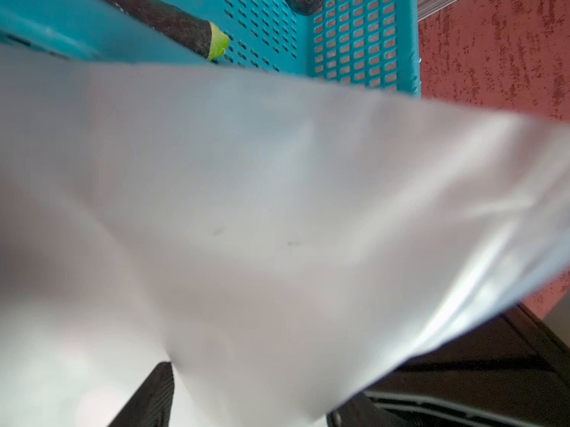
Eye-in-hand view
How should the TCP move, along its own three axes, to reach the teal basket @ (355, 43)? right: 11.1 cm, up: 12.6 cm and forward: 25.2 cm
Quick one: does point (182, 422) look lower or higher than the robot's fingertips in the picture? lower
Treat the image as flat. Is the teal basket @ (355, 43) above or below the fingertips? above
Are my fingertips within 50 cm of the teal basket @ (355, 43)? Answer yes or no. yes
